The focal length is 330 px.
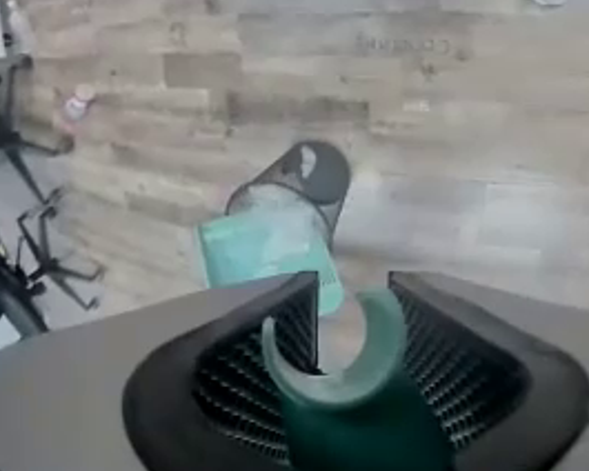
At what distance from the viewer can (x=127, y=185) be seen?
1.224 m

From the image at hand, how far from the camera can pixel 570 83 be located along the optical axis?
20.34 inches

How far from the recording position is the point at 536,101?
0.568 m

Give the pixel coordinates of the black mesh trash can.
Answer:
(281, 187)

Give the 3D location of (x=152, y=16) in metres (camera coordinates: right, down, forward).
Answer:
(-0.425, -0.571, 0.778)

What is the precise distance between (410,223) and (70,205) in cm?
150.6

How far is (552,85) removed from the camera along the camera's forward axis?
1.755ft

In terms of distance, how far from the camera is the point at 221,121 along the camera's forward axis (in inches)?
35.21

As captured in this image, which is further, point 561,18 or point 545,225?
point 545,225

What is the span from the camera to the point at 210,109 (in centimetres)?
88.6

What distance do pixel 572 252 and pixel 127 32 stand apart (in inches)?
55.94

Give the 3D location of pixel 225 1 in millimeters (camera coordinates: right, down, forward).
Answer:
(-191, -551, 681)

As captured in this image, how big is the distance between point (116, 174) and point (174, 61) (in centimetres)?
56.3

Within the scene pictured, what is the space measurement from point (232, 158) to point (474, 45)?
2.324ft

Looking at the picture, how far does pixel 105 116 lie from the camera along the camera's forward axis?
1070mm

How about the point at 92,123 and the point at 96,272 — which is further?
the point at 96,272

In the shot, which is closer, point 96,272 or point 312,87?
point 312,87

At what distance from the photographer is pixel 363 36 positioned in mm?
623
